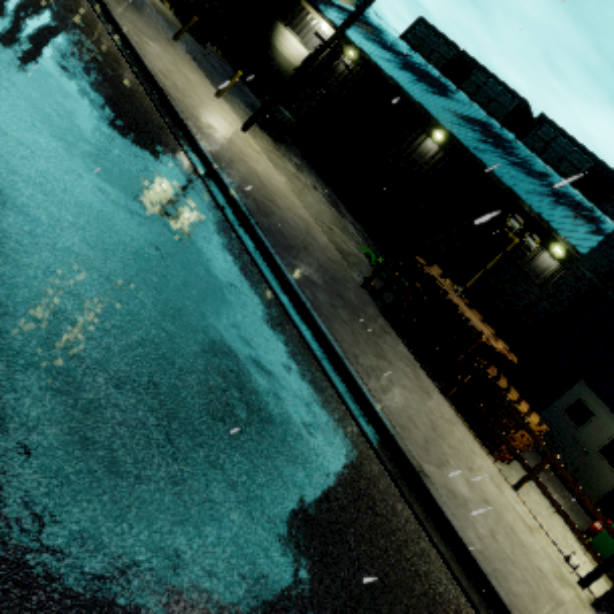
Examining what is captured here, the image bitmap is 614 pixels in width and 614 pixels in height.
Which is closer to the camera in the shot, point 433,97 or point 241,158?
point 241,158

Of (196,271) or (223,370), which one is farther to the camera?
(196,271)

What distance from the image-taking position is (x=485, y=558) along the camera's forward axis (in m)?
9.58

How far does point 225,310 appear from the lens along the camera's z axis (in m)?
9.46

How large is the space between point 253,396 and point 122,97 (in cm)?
828

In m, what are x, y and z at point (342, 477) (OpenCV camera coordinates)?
(0.48, 2.13, 8.48)

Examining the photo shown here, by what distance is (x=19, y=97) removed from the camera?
30.1ft

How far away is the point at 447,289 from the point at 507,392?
2918mm

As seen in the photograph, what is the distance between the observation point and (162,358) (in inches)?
280

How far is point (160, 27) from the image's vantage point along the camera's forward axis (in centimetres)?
2369

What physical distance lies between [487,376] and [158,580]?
441 inches

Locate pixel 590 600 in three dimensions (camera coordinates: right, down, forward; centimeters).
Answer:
(532, 540, 1233)

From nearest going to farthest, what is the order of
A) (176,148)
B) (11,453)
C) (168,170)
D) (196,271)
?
(11,453) < (196,271) < (168,170) < (176,148)

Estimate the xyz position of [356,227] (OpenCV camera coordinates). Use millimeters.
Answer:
(2127, -3455, 26747)

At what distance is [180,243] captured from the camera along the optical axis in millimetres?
9998

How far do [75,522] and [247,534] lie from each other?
1.84m

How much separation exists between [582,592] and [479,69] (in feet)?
107

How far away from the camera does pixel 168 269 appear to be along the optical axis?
8.93 metres

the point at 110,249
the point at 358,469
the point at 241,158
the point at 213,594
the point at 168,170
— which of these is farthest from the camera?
the point at 241,158

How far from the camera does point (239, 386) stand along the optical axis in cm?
806

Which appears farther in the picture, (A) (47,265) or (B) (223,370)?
(B) (223,370)

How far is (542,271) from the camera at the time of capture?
97.1 feet

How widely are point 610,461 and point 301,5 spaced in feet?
98.5
